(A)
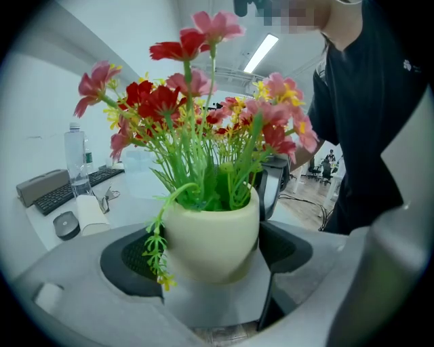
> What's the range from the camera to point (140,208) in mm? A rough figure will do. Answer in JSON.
{"value_mm": 232}
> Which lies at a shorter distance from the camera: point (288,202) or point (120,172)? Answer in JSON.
{"value": "point (120,172)"}
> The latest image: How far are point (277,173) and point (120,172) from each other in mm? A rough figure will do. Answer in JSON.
{"value_mm": 712}
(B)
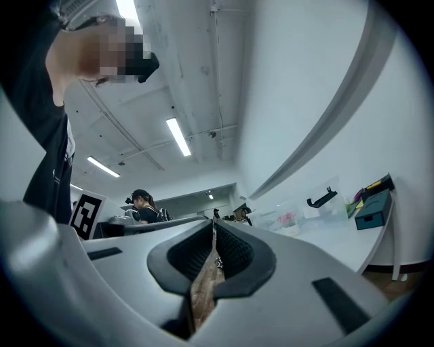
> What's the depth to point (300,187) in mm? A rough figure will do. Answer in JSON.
{"value_mm": 1155}
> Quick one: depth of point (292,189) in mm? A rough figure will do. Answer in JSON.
{"value_mm": 1337}
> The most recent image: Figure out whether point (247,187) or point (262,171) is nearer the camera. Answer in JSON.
{"value": "point (262,171)"}
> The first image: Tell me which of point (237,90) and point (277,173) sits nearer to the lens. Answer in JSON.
{"value": "point (277,173)"}
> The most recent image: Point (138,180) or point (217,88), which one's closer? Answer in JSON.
{"value": "point (217,88)"}
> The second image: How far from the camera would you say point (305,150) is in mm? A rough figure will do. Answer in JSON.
{"value_mm": 952}
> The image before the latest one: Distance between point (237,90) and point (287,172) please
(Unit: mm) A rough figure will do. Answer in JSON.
{"value_mm": 3932}
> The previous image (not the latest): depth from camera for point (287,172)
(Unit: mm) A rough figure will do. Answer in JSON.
{"value_mm": 165}
